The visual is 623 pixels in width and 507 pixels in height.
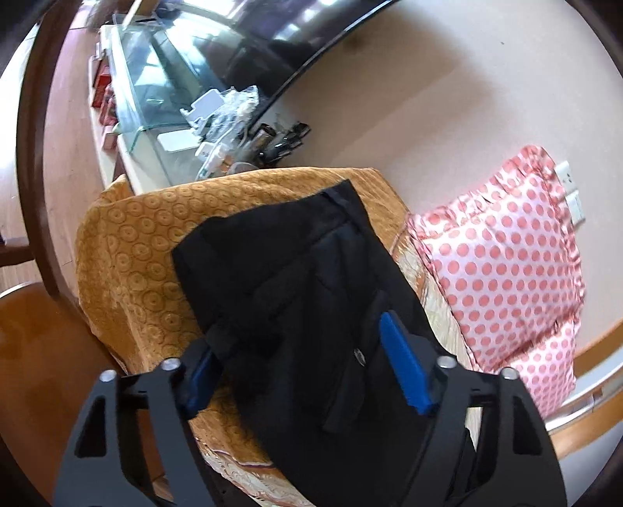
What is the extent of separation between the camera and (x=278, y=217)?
15.3 centimetres

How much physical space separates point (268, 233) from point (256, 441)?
121mm

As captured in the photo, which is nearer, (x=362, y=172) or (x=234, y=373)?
(x=234, y=373)

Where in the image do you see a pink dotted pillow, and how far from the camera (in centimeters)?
(502,269), 41.4 centimeters

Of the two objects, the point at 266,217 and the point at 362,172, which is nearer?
the point at 266,217

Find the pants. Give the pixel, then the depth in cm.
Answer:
[296,289], 13.0 cm

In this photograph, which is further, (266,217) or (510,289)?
(510,289)

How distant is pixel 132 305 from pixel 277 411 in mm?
86

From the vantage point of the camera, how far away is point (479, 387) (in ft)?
0.19

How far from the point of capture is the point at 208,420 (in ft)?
0.31

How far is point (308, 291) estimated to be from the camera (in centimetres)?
13.5

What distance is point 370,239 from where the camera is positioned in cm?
21.1

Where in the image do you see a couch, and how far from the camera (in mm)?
[129, 242], 99 mm

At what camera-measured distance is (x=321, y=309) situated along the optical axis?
0.13 meters

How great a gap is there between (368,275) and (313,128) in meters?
0.60

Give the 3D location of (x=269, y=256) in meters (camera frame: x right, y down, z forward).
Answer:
(-0.023, 0.001, 0.133)

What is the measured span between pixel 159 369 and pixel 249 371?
0.117 ft

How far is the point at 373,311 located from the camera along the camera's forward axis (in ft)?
0.56

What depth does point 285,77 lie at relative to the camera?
1.519 feet

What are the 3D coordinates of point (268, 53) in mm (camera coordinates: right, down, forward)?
(-110, -522, 451)
